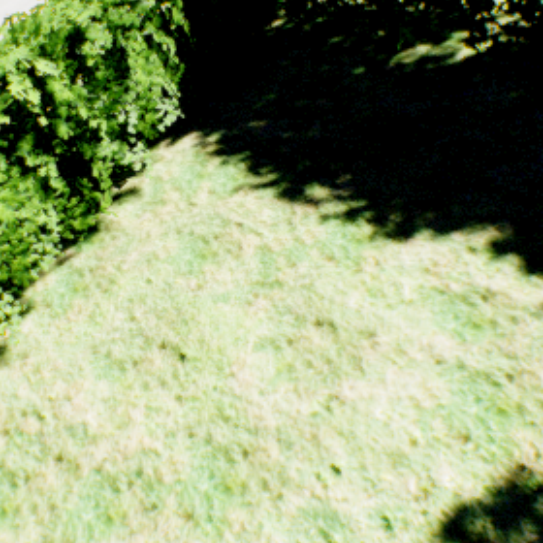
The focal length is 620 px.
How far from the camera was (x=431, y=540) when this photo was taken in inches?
166

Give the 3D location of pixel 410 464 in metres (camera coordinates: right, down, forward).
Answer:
(0.86, 1.22, 4.54)

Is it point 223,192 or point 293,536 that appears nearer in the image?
point 293,536

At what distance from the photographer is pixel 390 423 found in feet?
15.6

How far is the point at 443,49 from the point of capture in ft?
26.1

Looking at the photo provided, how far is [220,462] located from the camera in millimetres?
4797

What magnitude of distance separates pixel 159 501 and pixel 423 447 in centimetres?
186

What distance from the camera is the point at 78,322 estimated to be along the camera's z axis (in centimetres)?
605

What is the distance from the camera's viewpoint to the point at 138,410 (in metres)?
5.23

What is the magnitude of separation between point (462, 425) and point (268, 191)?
3135 mm

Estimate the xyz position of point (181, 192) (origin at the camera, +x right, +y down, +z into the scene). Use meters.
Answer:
(-1.08, -0.94, 7.13)

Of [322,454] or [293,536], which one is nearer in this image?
[293,536]

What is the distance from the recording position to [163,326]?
19.0ft

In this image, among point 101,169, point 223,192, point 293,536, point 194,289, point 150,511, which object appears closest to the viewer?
point 293,536

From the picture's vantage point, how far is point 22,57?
220 inches

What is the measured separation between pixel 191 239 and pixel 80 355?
165cm

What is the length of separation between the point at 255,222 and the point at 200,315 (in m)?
1.25

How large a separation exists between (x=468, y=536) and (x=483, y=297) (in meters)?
1.83

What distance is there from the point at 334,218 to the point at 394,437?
2308mm

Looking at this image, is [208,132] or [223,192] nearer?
[223,192]

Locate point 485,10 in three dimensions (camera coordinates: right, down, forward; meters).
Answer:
(2.32, -2.90, 6.90)

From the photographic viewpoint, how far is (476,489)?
172 inches

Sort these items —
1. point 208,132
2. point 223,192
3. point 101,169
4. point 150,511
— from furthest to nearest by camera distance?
point 208,132 > point 223,192 > point 101,169 > point 150,511
